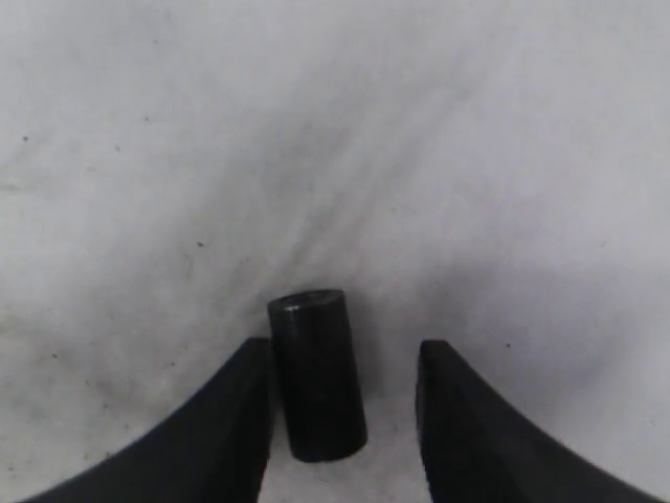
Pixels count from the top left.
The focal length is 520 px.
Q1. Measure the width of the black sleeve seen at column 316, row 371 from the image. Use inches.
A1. I'd say 0.7 in.

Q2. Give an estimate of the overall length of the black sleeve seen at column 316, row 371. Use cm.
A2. Roughly 3.7 cm at its longest.

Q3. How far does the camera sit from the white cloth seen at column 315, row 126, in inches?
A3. I'd estimate 5.0 in.

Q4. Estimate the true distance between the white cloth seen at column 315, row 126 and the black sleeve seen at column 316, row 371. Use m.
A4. I get 0.058 m.

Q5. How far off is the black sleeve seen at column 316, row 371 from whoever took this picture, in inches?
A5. Roughly 4.4 in from the viewpoint.

